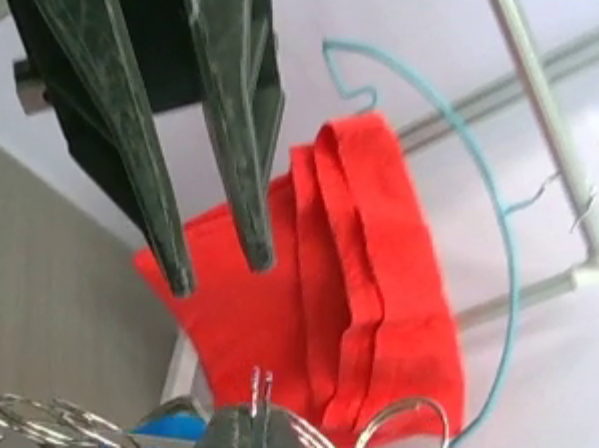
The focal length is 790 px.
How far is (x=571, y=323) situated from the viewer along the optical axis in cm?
82.8

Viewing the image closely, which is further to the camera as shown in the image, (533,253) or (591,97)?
(591,97)

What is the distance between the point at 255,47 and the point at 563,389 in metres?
0.682

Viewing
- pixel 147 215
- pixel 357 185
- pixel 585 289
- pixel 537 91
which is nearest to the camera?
pixel 147 215

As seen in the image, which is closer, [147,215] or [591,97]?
[147,215]

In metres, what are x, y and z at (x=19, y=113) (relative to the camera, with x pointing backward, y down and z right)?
(-0.901, -0.125, -0.319)

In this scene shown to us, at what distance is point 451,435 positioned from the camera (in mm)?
748

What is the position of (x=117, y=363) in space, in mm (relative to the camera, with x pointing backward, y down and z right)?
(-904, 163, -214)

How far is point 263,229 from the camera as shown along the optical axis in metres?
0.181

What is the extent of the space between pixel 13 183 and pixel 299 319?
0.366 m

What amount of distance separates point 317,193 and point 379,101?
280 mm

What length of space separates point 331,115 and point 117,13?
32.72 inches

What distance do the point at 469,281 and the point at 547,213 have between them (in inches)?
4.40

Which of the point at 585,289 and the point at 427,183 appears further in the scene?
the point at 427,183

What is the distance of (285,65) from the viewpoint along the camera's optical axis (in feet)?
3.107

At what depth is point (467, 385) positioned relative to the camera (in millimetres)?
832

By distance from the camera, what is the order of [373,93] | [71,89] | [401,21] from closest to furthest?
[71,89] < [401,21] < [373,93]

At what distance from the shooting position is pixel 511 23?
0.635m

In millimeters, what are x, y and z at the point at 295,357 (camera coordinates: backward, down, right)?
(-802, 137, -4)

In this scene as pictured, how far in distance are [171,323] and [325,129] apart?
0.430 meters

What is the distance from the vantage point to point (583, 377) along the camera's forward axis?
2.595ft

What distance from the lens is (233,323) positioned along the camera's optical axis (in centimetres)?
82.0

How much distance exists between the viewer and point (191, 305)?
0.823 metres
